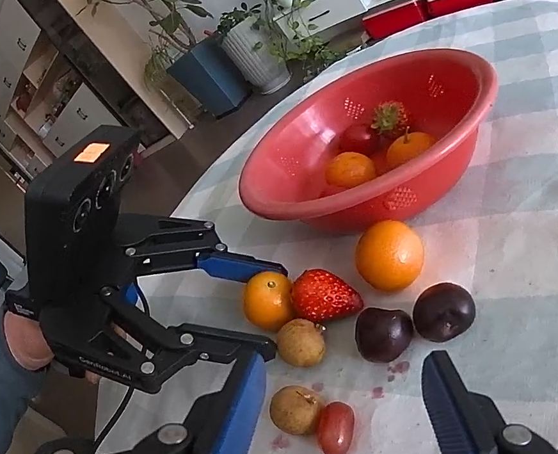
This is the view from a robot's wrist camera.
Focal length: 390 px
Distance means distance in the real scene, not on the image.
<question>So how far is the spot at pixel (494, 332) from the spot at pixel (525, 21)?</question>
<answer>1.3 feet</answer>
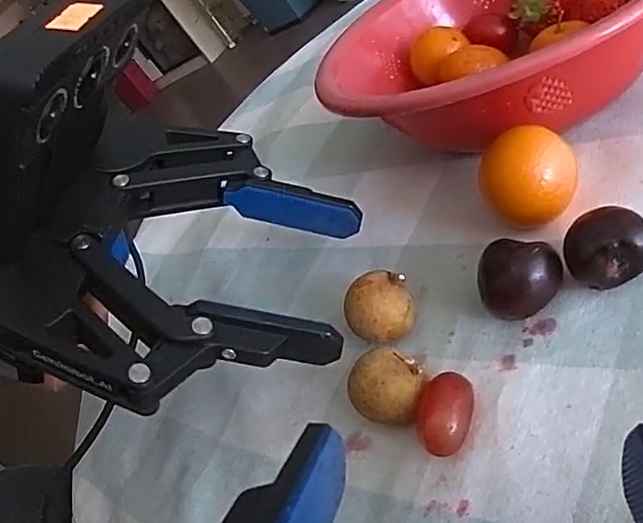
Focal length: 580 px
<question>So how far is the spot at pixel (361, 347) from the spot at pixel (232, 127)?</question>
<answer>1.1 feet</answer>
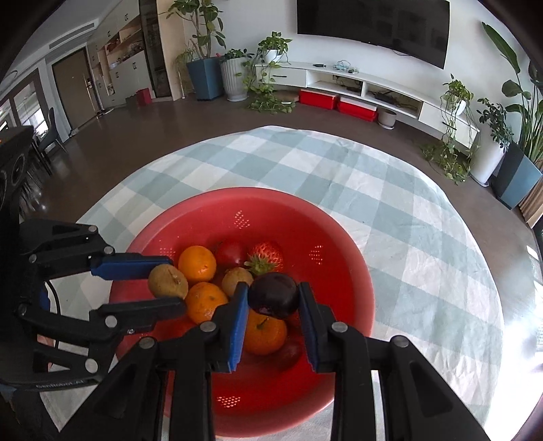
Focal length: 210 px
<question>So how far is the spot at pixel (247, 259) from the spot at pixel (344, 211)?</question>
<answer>0.5 feet</answer>
